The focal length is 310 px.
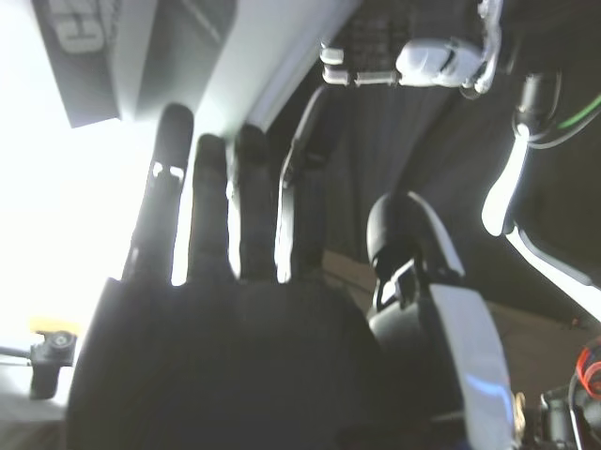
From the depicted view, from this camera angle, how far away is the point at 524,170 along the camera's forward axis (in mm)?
583

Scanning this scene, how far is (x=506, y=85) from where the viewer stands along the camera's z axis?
3.033ft
